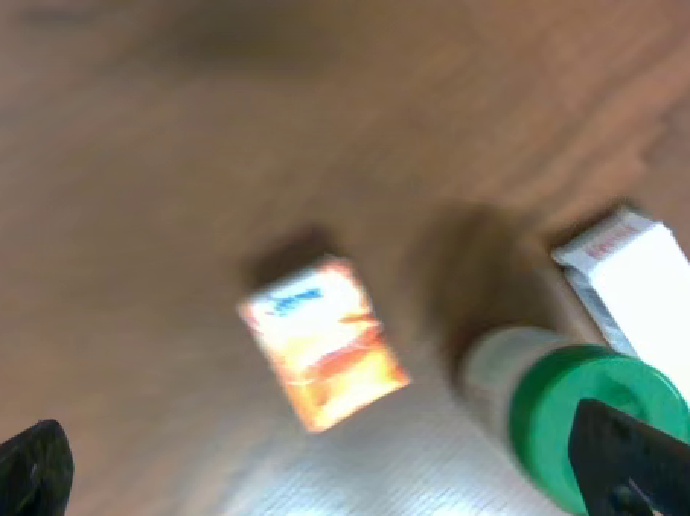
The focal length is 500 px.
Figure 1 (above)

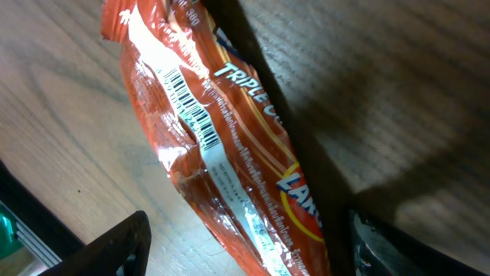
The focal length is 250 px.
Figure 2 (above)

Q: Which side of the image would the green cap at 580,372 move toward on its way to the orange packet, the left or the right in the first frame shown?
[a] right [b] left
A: b
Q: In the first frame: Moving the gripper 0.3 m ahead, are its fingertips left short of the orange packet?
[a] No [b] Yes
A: a
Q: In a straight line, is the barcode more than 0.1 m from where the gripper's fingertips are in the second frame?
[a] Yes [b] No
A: b
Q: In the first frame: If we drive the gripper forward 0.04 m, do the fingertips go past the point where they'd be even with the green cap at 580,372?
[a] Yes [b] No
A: b
